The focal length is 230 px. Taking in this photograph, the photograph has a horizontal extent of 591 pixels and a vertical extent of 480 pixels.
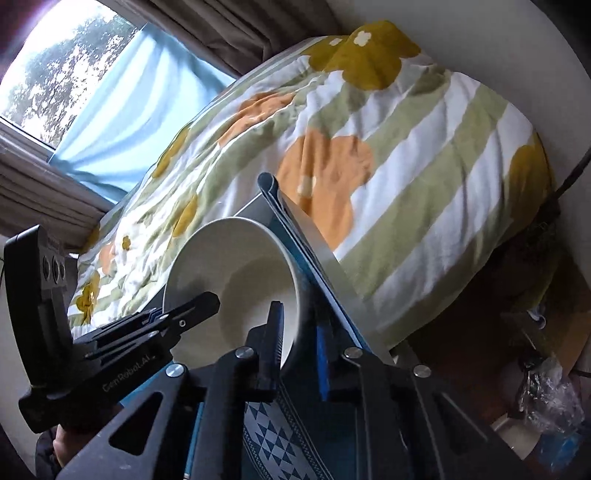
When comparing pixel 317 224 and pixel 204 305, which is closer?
pixel 204 305

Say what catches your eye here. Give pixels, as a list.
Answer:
- floor (458, 335)
- blue curtain (110, 110)

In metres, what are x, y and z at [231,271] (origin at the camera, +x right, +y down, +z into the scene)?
(-0.049, 0.015, 0.167)

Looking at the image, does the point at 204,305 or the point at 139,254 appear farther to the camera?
the point at 139,254

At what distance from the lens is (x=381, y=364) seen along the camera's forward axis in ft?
0.229

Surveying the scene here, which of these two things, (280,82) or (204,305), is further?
(280,82)

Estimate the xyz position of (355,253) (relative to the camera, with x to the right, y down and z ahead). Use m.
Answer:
(0.088, 0.003, 0.334)

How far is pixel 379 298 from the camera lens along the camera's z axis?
0.314m

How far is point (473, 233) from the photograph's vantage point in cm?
27.2

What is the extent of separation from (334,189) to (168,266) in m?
0.429

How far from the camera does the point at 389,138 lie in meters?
0.358

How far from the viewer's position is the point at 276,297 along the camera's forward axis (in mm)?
162

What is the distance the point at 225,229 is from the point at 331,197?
272mm

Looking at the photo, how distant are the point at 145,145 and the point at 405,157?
1.302m

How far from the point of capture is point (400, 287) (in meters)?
0.306

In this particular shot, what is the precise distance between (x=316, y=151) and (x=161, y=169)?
683mm

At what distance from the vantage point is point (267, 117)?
20.75 inches

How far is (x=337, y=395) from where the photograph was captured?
6.4cm
